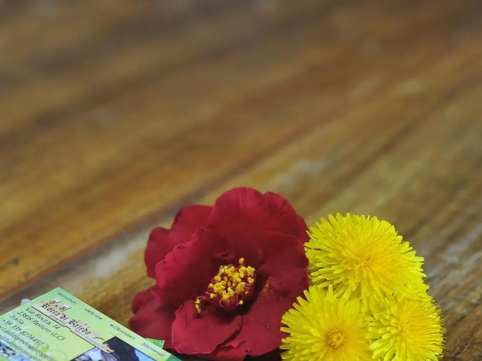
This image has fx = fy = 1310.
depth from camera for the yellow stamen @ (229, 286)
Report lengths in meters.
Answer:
0.51 m
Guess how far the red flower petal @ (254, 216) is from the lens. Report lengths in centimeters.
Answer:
51 cm
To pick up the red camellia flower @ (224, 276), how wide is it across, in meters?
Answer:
0.07 m
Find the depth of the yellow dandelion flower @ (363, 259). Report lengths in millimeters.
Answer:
490 mm
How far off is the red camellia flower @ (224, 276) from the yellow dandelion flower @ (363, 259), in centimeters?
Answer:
5 cm
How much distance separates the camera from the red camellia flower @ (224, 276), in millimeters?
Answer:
510 mm
